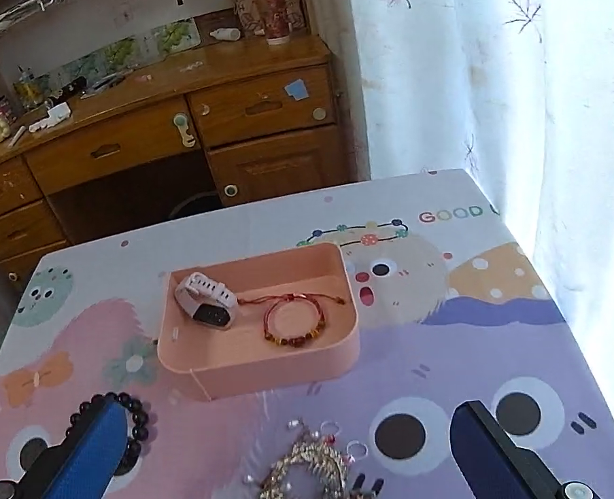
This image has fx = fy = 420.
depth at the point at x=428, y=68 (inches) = 23
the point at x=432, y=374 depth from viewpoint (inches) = 13
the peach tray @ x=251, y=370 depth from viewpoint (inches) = 13
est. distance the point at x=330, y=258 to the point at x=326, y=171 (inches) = 28
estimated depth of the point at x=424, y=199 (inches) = 21
